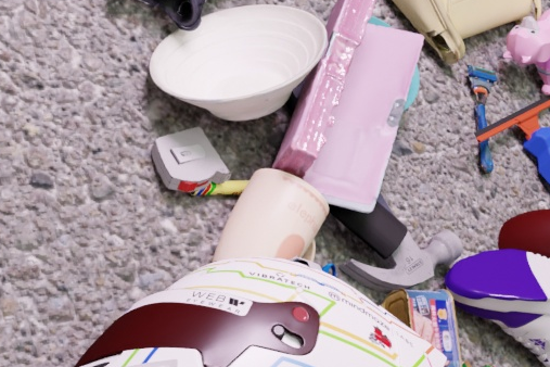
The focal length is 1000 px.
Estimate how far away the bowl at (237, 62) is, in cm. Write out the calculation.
Opposite edges: (148, 72), (326, 46)
True size: about 17.8 cm
Size in pixels = sqrt((326 - 148)^2 + (72 - 46)^2) = 180 px
Depth = focal length * true size / size in pixels = 1000 * 17.8 / 180 = 98.9 cm
